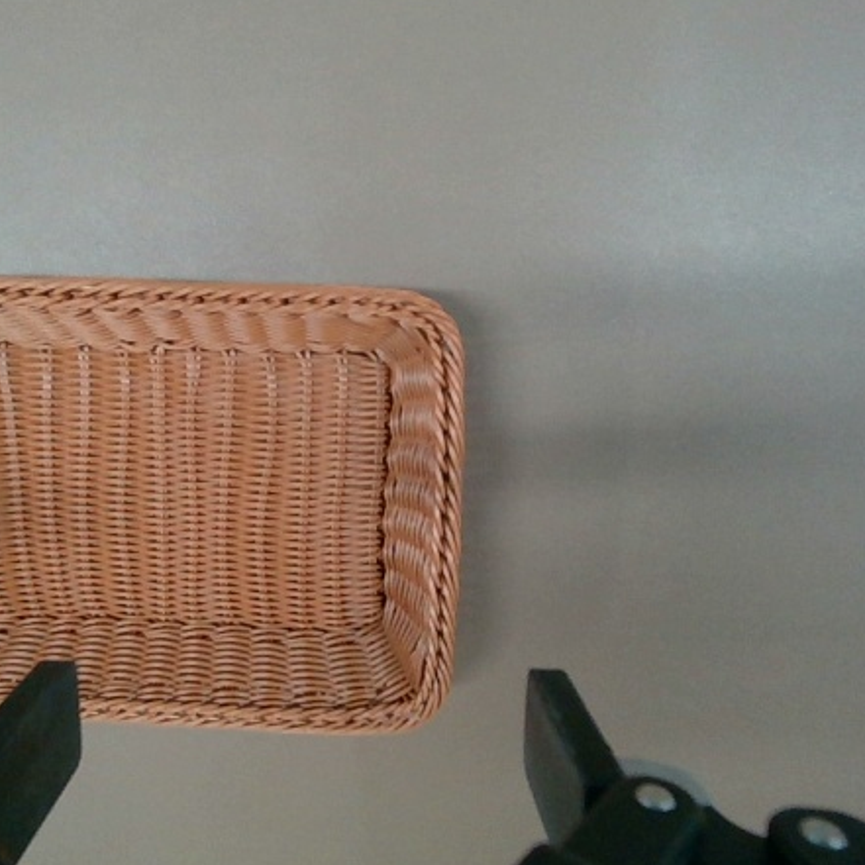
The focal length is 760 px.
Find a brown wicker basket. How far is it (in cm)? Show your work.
Pixel: (177, 487)
Endpoints: (120, 719), (136, 282)
Size in the image = √((136 − 120)² + (719 − 282)²) = 437 px
True size ≈ 24.4 cm
Depth = focal length × true size / size in the image = 760 × 24.4 / 437 = 42.4 cm
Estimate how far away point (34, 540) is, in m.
0.468
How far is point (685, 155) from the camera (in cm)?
42.9
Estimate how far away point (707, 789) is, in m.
0.497
